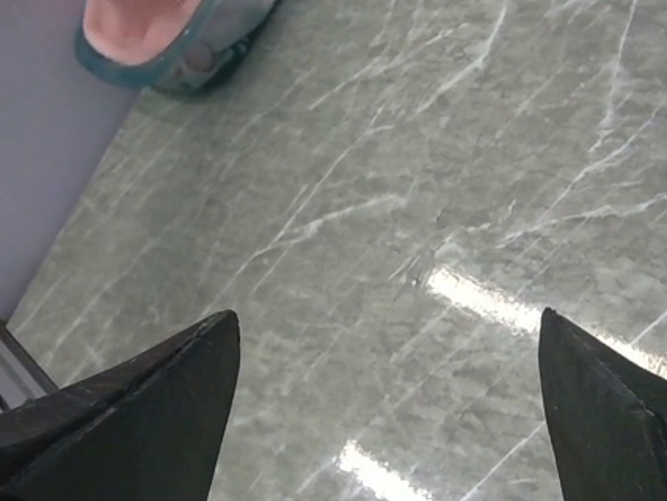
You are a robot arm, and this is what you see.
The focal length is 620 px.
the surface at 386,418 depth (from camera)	42.3 cm
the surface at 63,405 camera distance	9.4 cm
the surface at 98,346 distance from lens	65.9 cm
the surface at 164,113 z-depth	75.3 cm
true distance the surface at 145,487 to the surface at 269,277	44.4 cm
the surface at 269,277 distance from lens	54.4 cm
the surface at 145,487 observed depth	10.1 cm
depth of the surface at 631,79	40.1 cm
